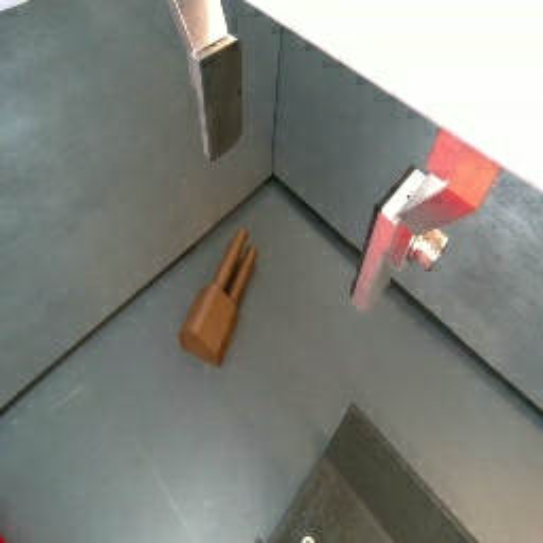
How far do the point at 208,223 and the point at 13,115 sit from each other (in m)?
0.183

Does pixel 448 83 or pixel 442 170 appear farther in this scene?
pixel 442 170

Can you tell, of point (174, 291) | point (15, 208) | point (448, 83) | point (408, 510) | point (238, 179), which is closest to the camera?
point (448, 83)

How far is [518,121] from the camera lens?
0.199 feet

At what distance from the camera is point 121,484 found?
0.257 meters

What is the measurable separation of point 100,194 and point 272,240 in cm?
17.6

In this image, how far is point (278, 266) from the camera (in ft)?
1.162

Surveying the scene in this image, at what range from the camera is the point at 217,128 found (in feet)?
0.496

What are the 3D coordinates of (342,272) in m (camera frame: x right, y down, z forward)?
(0.082, -0.001, 0.350)

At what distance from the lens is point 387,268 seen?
120 mm

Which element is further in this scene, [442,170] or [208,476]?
[208,476]

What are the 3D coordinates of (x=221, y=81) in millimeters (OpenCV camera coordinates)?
(-18, -61, 140)

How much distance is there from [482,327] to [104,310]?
0.348 m

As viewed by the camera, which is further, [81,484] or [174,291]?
[174,291]

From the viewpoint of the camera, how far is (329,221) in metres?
0.369

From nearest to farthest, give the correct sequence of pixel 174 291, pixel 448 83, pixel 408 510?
pixel 448 83
pixel 408 510
pixel 174 291

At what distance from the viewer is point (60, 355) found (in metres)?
0.297

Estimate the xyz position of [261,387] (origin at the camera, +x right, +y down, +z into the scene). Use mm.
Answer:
(-3, 75, 293)

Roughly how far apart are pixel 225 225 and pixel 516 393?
30.6 centimetres

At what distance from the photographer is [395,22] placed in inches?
2.74

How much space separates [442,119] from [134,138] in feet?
1.019

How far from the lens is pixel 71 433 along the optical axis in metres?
0.274

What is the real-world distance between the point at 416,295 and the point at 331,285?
0.268 feet
